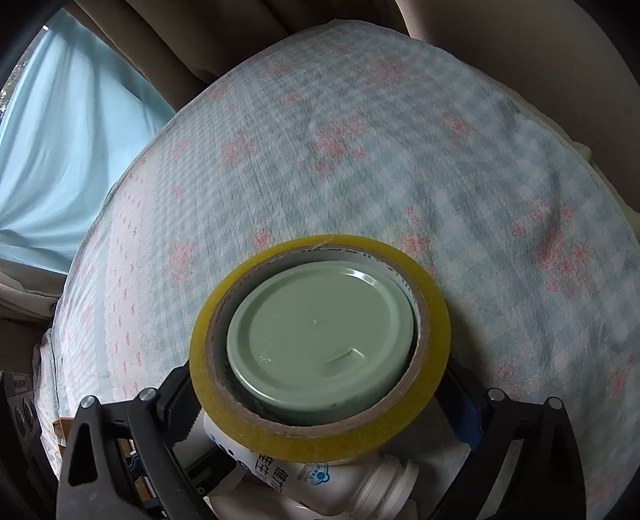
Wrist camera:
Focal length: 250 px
Question: Less than 15 cm between the lens and the spot at pixel (129, 175)? Write 1 for yes and 0 for no.
Answer: 0

Question: Less than 10 cm between the lens and the spot at pixel (241, 187)? Write 1 for yes and 0 for no.
Answer: 0

Question: Less than 16 cm between the lens and the spot at pixel (163, 397)? Write 1 for yes and 0 for no.
Answer: 1

Question: Less than 30 cm between the lens and the spot at pixel (407, 155)? Write 1 for yes and 0 for no.
Answer: 1

